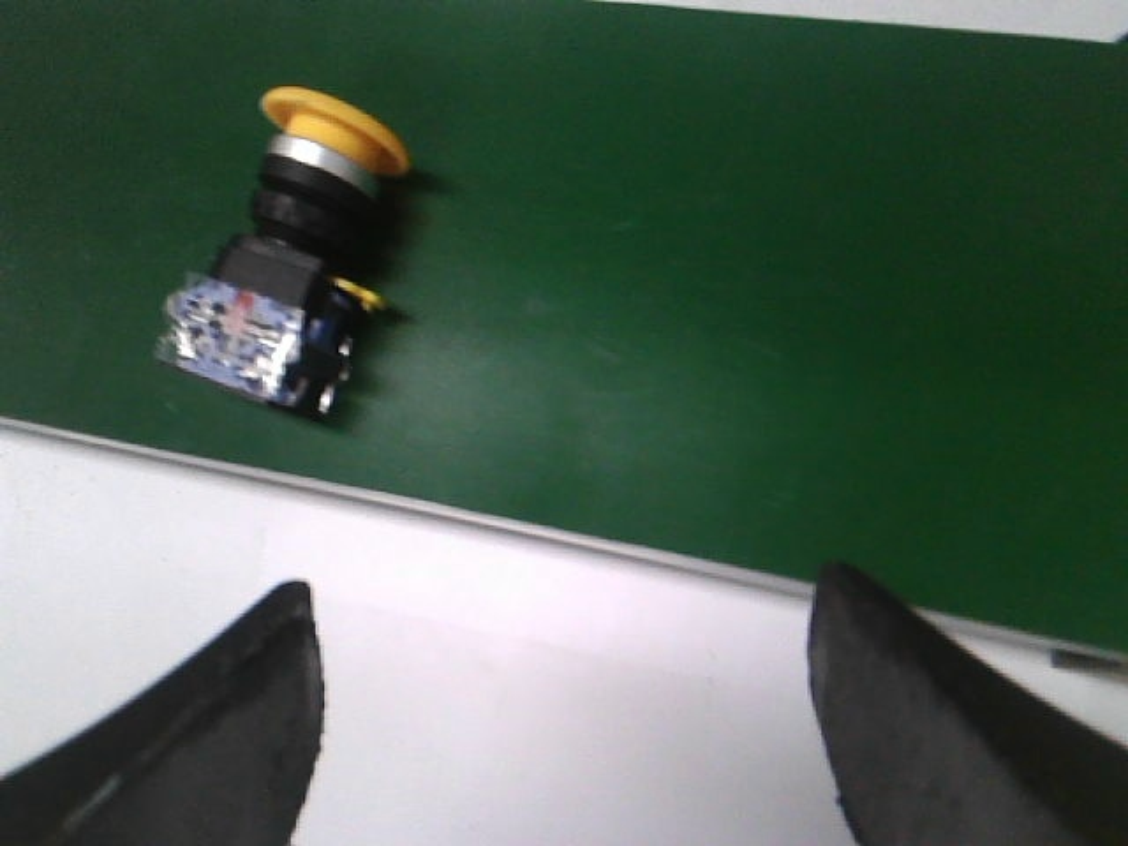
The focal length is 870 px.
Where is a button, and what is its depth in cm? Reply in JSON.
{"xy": [282, 300], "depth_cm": 21.5}
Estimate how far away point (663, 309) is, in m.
0.229
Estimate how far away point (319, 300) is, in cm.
21.9
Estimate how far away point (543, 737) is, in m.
0.277
